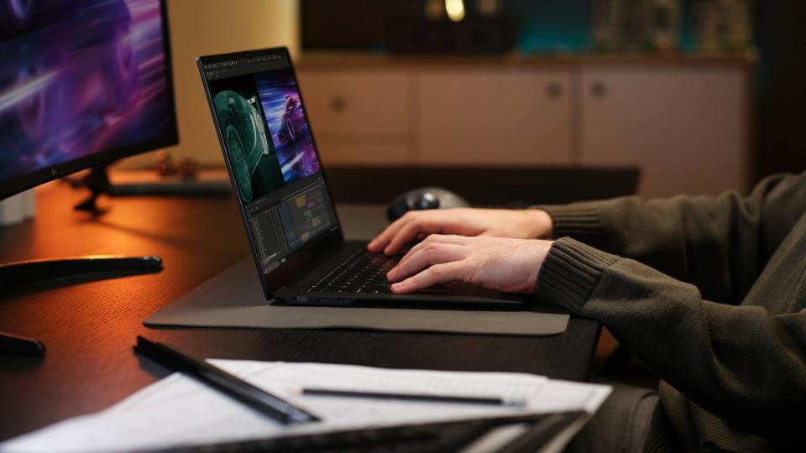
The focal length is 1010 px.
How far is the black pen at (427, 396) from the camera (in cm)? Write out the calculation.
Edge pixels: (299, 391), (526, 402)
Real size across the line of sight ≈ 16.3 cm
Size in pixels = √((526 - 299)² + (402 - 391)²) = 227 px
Distance from the camera = focal length · real size / size in pixels = 1010 · 16.3 / 227 = 72.5 cm
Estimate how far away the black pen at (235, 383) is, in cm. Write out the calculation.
Edge pixels: (136, 339), (311, 423)
Real size across the line of sight ≈ 14.3 cm
Size in pixels = √((311 - 136)² + (423 - 339)²) = 194 px
Distance from the camera = focal length · real size / size in pixels = 1010 · 14.3 / 194 = 74.4 cm
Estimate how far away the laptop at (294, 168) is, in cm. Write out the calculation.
Edge pixels: (207, 55), (446, 304)
Real size across the line of sight ≈ 38.4 cm
Size in pixels = √((446 - 207)² + (304 - 55)²) = 345 px
Distance from the camera = focal length · real size / size in pixels = 1010 · 38.4 / 345 = 112.4 cm
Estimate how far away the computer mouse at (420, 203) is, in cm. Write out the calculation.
Edge pixels: (386, 216), (465, 200)
Real size across the line of sight ≈ 11.9 cm
Size in pixels = √((465 - 386)² + (216 - 200)²) = 81 px
Distance from the camera = focal length · real size / size in pixels = 1010 · 11.9 / 81 = 148.4 cm
